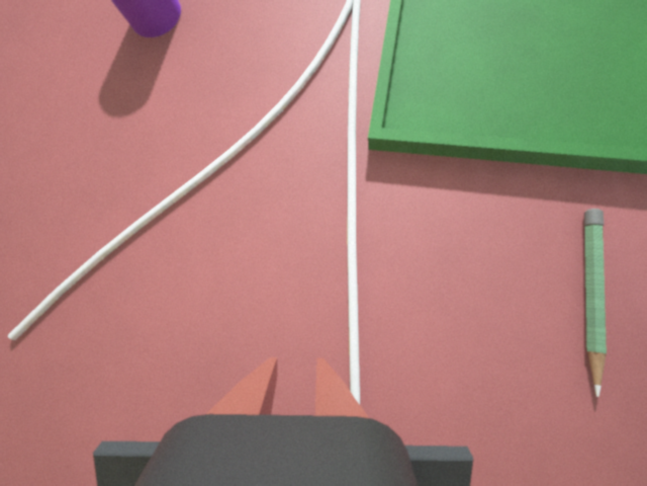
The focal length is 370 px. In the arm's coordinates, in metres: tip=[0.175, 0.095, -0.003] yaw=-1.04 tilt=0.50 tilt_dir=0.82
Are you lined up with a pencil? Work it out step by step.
Pencil: pixel (595, 294)
Spot straight below the gripper: (309, 363)
Error right in the image: about 0.146 m
Error up in the image: about 0.037 m
Image right, in the arm's axes = (cos(yaw), sin(yaw)) = (cos(-1.04), sin(-1.04)) = (0.506, -0.862)
Image up, in the arm's axes = (-sin(yaw), cos(yaw)) = (0.862, 0.506)
Move = error right * image right + error up * image up = 0.146 * (0.506, -0.862) + 0.037 * (0.862, 0.506) = (0.106, -0.107) m
Target = tip + move = (0.175, 0.095) + (0.106, -0.107) = (0.281, -0.012) m
Length of the move = sqrt(0.106^2 + (-0.107)^2) = 0.151 m
Lined up (within 0.02 m)? 0.151 >= 0.02, so no
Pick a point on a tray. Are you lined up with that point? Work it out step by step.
Tray: pixel (516, 82)
Spot straight below the gripper: (309, 363)
Error right in the image: about 0.124 m
Error up in the image: about 0.166 m
Image right, in the arm's axes = (cos(yaw), sin(yaw)) = (cos(-1.04), sin(-1.04)) = (0.506, -0.862)
Image up, in the arm's axes = (-sin(yaw), cos(yaw)) = (0.862, 0.506)
Move = error right * image right + error up * image up = 0.124 * (0.506, -0.862) + 0.166 * (0.862, 0.506) = (0.206, -0.023) m
Target = tip + move = (0.175, 0.095) + (0.206, -0.023) = (0.381, 0.072) m
Length of the move = sqrt(0.206^2 + (-0.023)^2) = 0.207 m
Lined up (within 0.02 m)? 0.207 >= 0.02, so no
